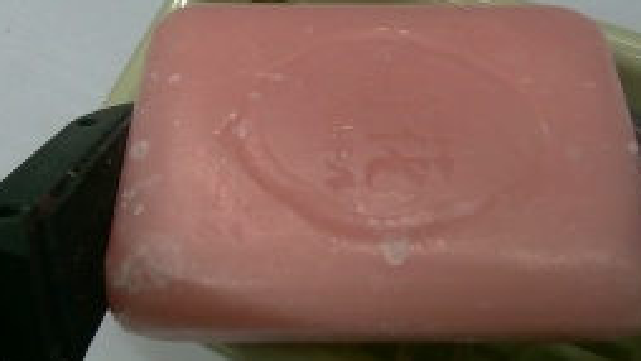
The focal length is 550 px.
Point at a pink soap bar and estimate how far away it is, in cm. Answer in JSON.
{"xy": [384, 188], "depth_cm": 7.2}
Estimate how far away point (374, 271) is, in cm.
6.7
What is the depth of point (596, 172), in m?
0.073
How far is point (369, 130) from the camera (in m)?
0.076
